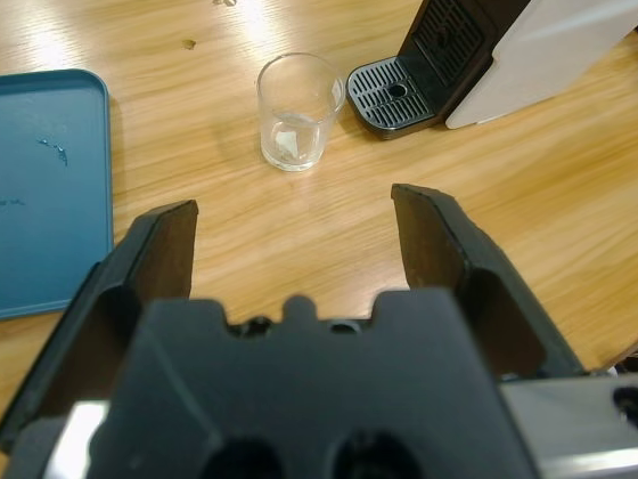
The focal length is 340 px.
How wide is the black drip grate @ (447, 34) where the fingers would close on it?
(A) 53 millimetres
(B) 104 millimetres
(A)
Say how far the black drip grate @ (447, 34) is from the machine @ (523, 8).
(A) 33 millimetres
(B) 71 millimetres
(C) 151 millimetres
(B)
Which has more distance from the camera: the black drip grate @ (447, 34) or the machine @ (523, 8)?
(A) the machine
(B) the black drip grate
(B)
